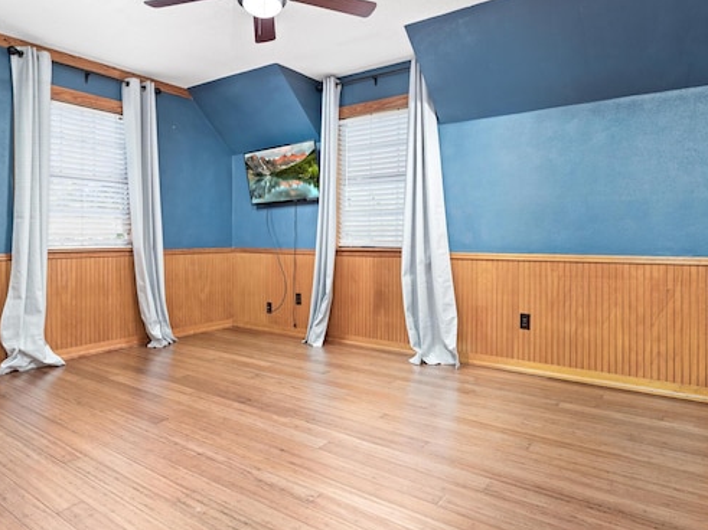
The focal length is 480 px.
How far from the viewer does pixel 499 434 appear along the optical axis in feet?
8.30

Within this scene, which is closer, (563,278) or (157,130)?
(563,278)

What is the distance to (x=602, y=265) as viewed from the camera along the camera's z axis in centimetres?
343

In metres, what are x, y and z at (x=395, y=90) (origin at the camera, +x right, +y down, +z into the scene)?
(0.37, -1.57, 4.24)

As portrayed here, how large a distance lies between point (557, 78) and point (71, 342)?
4340 mm

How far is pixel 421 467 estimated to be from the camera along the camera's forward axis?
2144 mm

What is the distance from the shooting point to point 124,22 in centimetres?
324

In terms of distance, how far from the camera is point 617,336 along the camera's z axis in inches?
134

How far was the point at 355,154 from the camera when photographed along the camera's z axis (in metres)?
4.51

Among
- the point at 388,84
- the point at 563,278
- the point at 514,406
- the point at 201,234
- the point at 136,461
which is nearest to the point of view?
the point at 136,461

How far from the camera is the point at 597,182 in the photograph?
3.44m

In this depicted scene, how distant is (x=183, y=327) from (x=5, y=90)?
2599 millimetres

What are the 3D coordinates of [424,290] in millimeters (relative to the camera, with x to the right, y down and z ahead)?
(574, 206, 3946)

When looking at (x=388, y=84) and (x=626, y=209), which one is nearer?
(x=626, y=209)

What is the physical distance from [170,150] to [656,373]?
456cm

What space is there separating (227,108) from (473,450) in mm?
4038

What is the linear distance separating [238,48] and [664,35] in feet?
9.66

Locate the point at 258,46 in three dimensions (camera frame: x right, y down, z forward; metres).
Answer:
(-0.77, -1.76, 3.76)

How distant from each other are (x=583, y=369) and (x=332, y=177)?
2581 mm

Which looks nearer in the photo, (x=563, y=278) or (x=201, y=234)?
(x=563, y=278)

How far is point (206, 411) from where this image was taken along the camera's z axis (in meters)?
2.77

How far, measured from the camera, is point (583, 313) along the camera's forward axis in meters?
3.51

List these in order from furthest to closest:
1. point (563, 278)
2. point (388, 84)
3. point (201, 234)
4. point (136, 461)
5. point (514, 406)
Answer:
point (201, 234), point (388, 84), point (563, 278), point (514, 406), point (136, 461)
